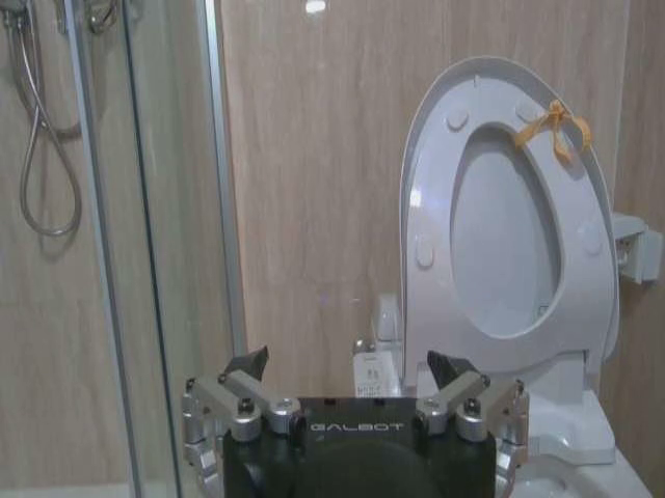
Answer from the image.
The z-distance from the camera to the surface at (532, 199) is 66 centimeters.
The 3D distance between the surface at (446, 226) and the surface at (634, 253) comes to 57 centimeters.
Measured from the camera, the farther of the surface at (560, 379) and the surface at (294, 325) is the surface at (294, 325).
The surface at (446, 226) is at a depth of 62 centimeters.
The z-distance from the camera to the surface at (592, 205) is 61 centimeters.
